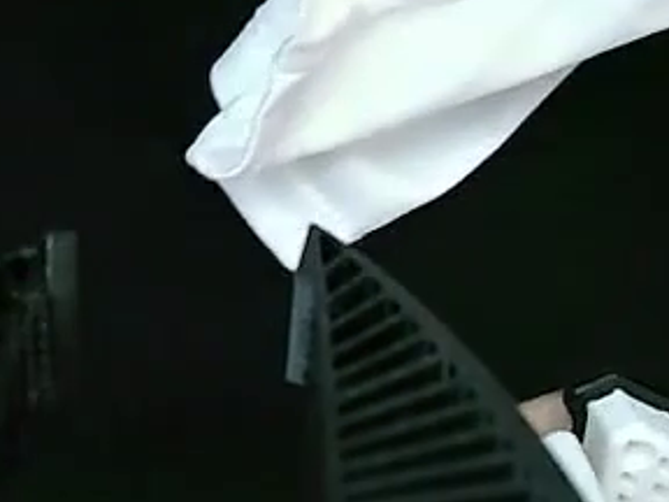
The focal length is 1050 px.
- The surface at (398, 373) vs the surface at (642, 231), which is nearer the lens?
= surface at (398, 373)
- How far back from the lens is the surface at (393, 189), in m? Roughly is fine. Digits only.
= 0.25
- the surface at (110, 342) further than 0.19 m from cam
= yes
